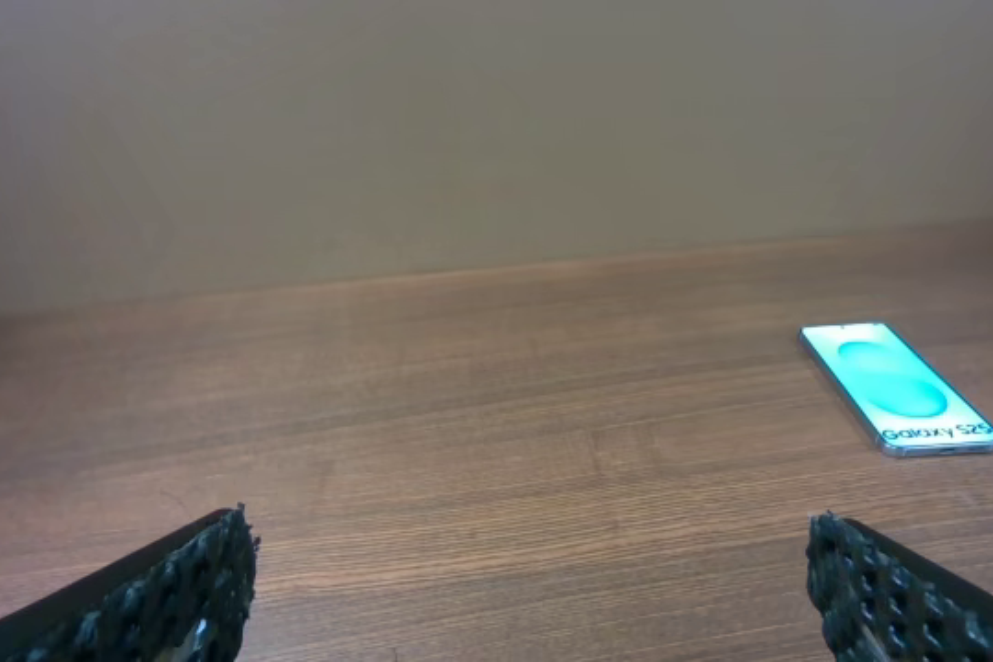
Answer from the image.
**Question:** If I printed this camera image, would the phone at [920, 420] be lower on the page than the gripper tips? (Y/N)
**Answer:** N.

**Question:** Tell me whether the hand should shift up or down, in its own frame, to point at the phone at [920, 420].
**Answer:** Down.

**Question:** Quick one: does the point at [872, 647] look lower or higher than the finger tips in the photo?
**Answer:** Lower.

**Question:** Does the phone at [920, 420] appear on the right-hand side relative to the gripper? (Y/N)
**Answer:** Y

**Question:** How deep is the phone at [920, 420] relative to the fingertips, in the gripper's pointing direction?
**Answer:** About 235 mm.

